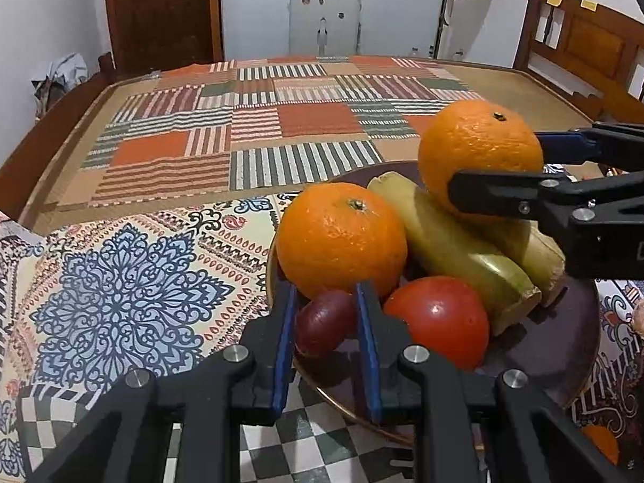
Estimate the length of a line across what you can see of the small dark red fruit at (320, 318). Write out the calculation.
Real size ≈ 1.8 cm
Endpoints: (307, 303), (341, 342)
Size in the image = √((341 - 307)² + (342 - 303)²) = 52 px
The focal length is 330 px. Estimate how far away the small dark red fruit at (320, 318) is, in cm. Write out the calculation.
Distance = focal length × real size / size in the image = 330 × 1.8 / 52 = 11.4 cm
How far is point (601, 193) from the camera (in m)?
0.08
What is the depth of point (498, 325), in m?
0.13
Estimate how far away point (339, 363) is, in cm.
13.1
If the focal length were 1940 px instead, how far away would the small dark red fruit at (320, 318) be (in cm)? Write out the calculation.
Distance = focal length × real size / size in the image = 1940 × 1.8 / 52 = 67.2 cm
